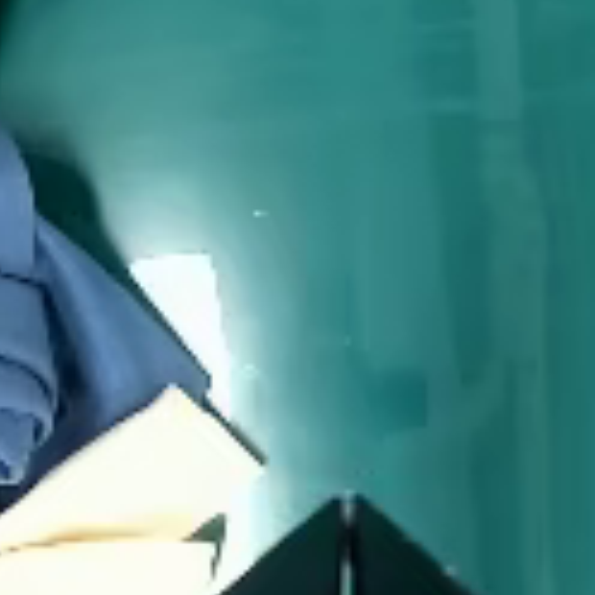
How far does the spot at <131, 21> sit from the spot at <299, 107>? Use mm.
68 millimetres
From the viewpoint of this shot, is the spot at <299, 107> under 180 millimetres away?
no
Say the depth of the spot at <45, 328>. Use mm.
400 millimetres
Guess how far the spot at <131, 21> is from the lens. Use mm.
427 millimetres
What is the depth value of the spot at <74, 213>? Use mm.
425 millimetres
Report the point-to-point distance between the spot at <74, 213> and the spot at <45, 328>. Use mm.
49 millimetres
